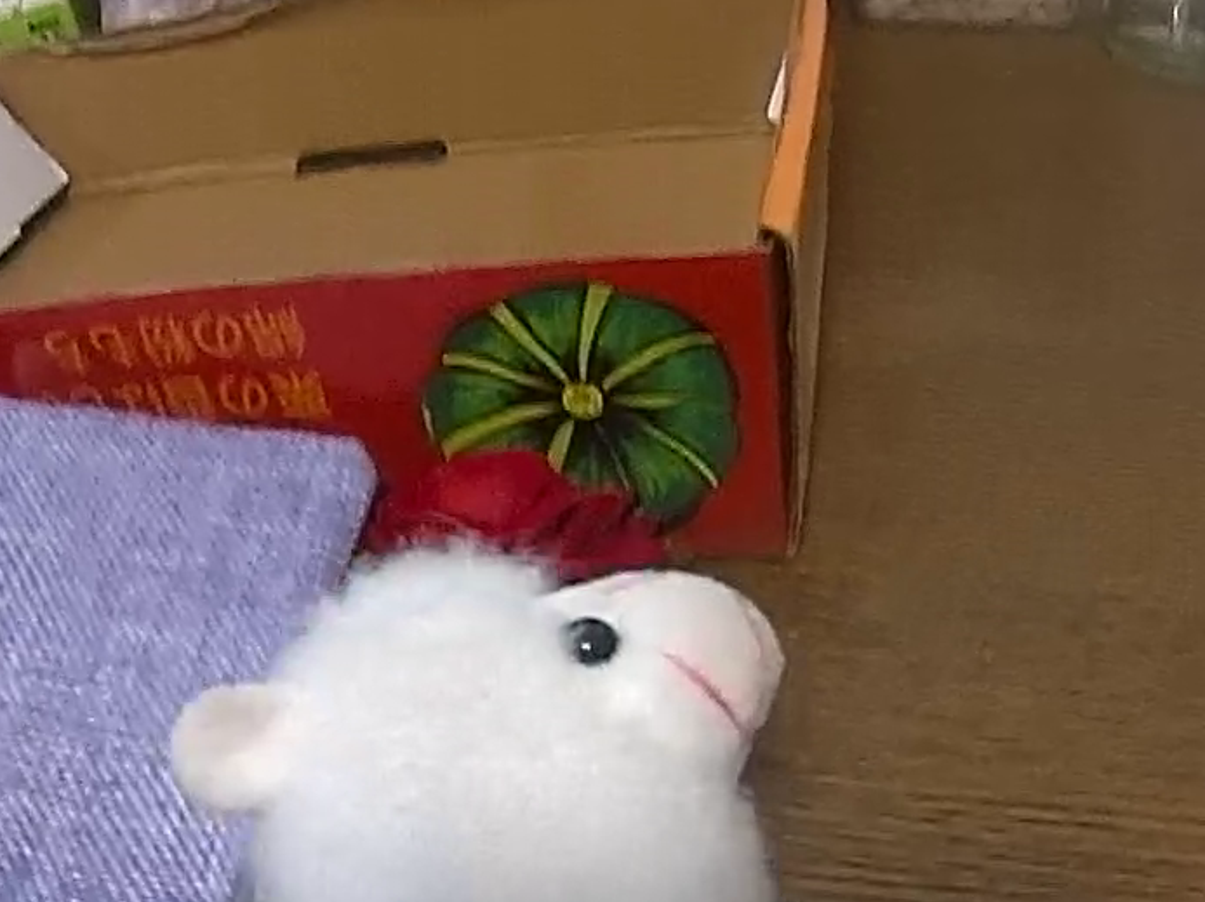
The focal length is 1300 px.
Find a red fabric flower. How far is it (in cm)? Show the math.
Location: (508, 501)
Endpoints: (386, 493), (658, 532)
Size in the image = √((658 − 386)² + (532 − 493)²) = 275 px
True size ≈ 5.2 cm
Depth = focal length × true size ÷ size in the image = 1300 × 5.2 ÷ 275 = 24.6 cm
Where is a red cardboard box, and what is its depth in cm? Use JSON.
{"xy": [449, 211], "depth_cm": 40.6}
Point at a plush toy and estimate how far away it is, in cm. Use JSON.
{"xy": [508, 876], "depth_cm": 11.1}
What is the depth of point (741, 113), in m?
0.409
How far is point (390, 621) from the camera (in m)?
0.130
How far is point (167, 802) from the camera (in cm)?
19.2
